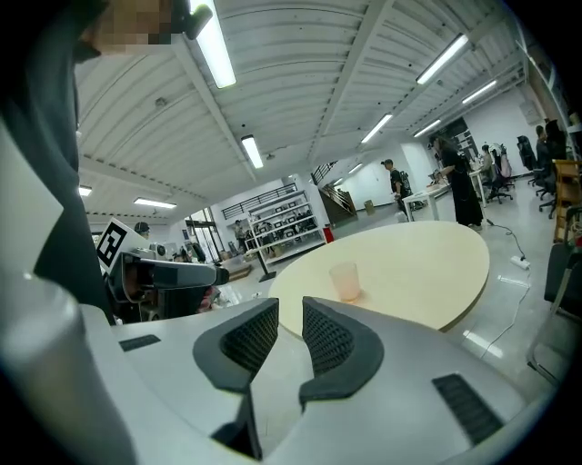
Question: How long would a straight line from point (326, 120) to the cup at (346, 281) be in metres?
Answer: 3.29 m

Question: What's the distance from my viewpoint to the cup at (346, 281) in metres?
Answer: 0.33 m

Question: In terms of distance to the camera, which is greater: point (326, 120) or point (194, 192)?
Answer: point (194, 192)

Question: Measure how far point (180, 123) and point (304, 154) are from each other. I need it in metres.
Answer: 3.39 m

